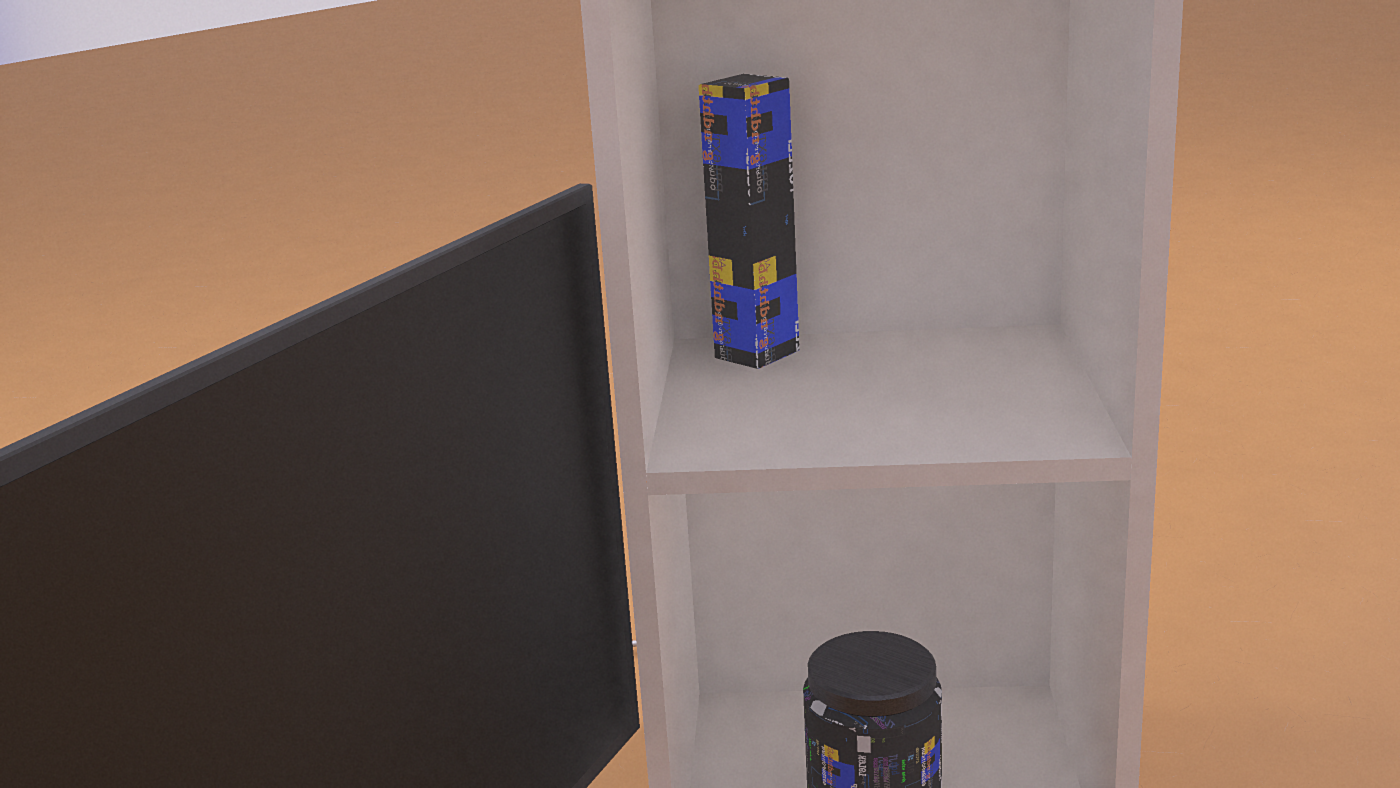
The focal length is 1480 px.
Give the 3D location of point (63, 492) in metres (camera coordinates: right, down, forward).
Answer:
(-0.216, 0.033, 0.501)

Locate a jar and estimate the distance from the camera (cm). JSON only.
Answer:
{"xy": [872, 713], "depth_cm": 89.7}

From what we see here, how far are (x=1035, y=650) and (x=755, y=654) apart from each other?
0.693ft

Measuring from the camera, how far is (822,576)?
110.1 centimetres

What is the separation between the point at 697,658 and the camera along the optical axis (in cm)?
113.3

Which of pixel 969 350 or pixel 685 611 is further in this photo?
pixel 685 611

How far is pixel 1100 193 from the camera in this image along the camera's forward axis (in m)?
0.867

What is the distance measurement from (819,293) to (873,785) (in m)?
0.330

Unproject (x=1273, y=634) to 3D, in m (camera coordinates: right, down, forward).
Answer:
(0.465, 0.195, 1.198)

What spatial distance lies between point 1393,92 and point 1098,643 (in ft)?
8.950

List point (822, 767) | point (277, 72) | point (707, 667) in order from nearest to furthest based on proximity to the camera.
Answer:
point (822, 767) → point (707, 667) → point (277, 72)

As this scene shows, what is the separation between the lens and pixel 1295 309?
76.01 inches

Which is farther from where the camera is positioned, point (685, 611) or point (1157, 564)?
point (1157, 564)

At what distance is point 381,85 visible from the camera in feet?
13.607

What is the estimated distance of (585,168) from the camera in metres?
2.983

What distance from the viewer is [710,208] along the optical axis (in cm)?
95.6

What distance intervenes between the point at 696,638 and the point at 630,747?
95 millimetres

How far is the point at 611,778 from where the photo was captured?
1071 millimetres
